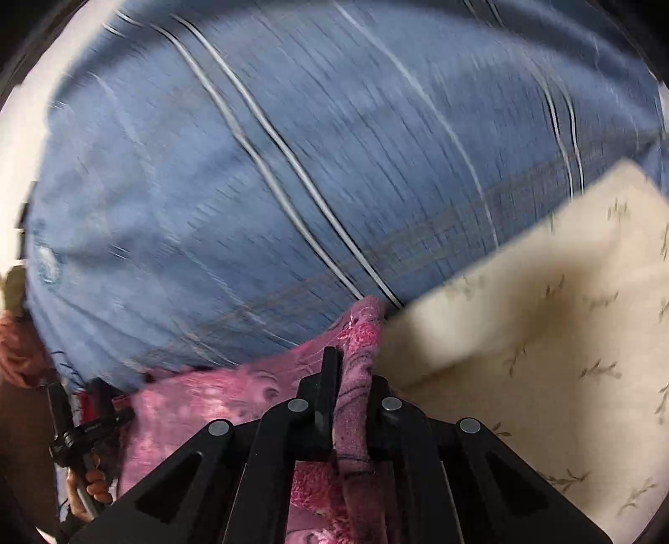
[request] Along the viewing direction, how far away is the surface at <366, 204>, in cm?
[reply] 11.4 cm.
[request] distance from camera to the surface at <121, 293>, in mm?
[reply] 171 mm.
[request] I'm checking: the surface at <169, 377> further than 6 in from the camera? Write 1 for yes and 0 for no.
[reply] 1
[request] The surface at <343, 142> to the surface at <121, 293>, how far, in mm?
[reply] 223 mm.
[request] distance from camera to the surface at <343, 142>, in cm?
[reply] 10.1 cm.
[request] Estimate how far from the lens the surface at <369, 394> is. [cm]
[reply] 8.9 cm.
